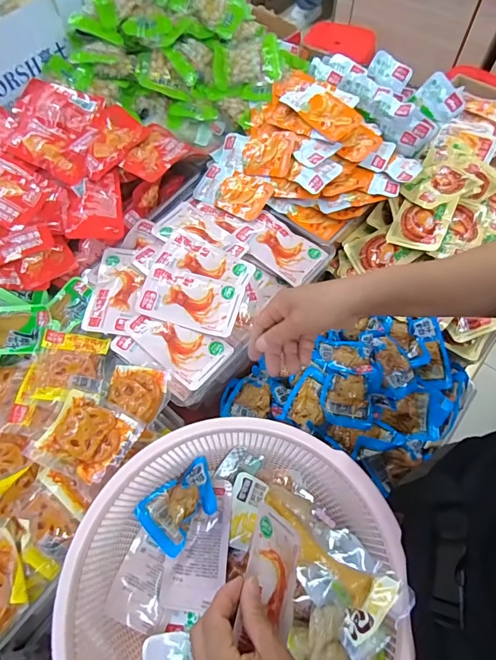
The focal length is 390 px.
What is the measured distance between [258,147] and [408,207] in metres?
0.244

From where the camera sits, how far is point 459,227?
577mm

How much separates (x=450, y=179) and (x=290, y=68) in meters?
0.321

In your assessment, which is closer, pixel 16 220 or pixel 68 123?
pixel 16 220

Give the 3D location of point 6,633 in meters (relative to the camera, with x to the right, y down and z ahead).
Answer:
(-0.230, 0.290, 0.377)

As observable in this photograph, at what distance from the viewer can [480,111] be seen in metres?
0.779

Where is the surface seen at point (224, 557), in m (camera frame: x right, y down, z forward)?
(-0.026, 0.247, 0.428)

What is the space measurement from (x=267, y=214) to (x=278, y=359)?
9.76 inches

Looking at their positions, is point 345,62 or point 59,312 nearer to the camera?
point 59,312

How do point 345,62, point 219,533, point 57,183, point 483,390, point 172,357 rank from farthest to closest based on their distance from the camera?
point 483,390 → point 345,62 → point 57,183 → point 172,357 → point 219,533

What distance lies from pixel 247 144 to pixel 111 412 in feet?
1.424

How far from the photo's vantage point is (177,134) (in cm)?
62.4

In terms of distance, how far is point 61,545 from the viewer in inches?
16.27

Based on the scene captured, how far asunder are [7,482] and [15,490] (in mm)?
16

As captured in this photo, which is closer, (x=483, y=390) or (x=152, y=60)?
(x=152, y=60)

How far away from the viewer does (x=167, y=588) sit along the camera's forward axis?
427mm

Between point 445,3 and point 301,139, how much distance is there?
4.618 ft

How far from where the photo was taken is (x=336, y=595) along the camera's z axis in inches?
15.13

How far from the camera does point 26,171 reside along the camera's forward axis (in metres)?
0.526

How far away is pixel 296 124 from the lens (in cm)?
58.2

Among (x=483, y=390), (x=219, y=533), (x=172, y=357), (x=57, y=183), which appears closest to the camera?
(x=219, y=533)

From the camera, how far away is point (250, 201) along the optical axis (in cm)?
57.7

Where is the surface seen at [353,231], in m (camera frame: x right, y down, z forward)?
(0.167, -0.156, 0.623)
